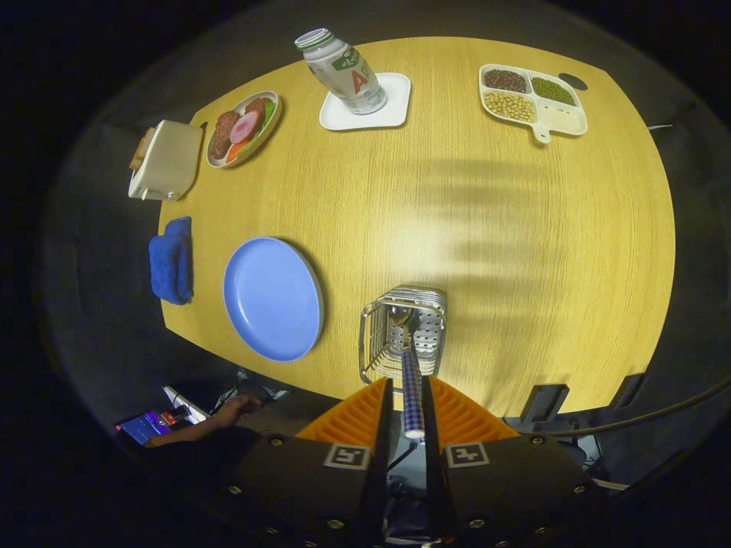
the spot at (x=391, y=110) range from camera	28.1 centimeters
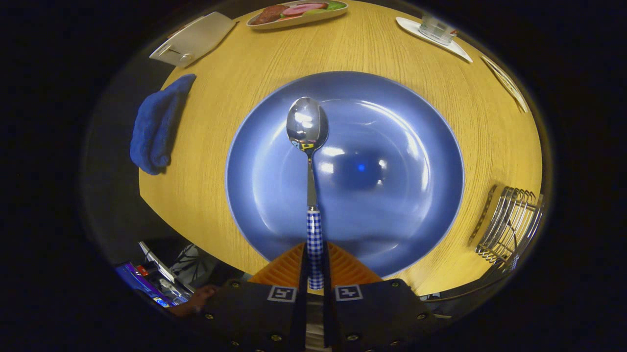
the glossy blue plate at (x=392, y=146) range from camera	12.5 centimeters
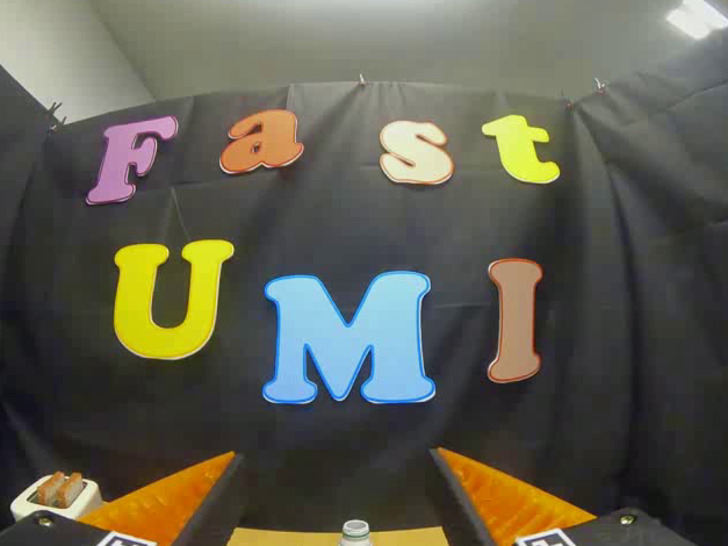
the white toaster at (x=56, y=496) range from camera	33.0 centimeters
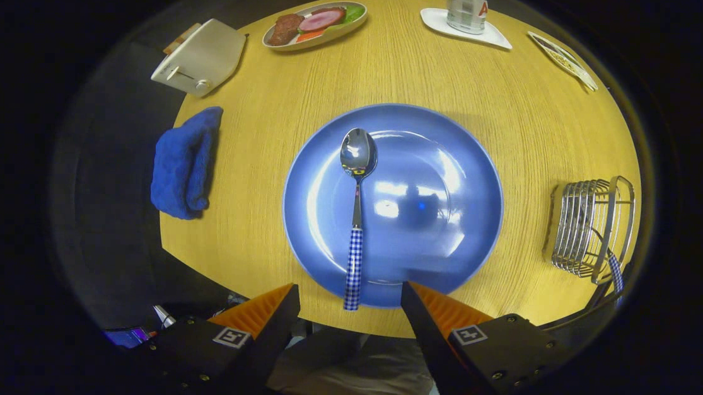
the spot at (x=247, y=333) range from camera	6.3 centimeters
